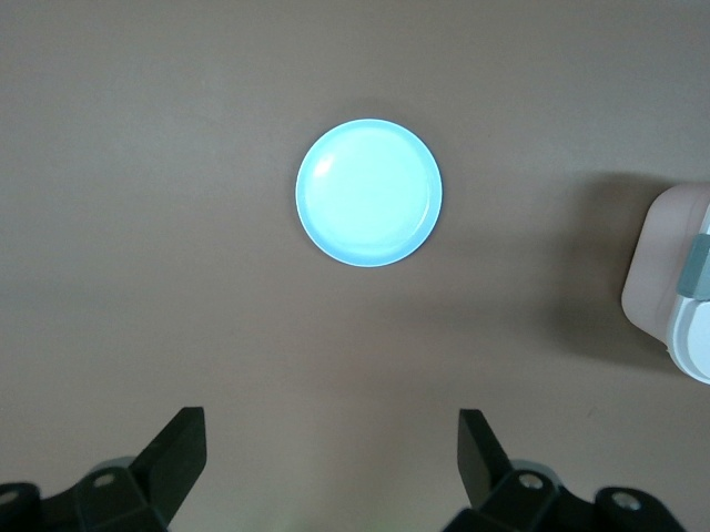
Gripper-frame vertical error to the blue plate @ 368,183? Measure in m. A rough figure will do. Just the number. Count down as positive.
-0.14
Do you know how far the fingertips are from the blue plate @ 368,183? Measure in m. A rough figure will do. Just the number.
0.43
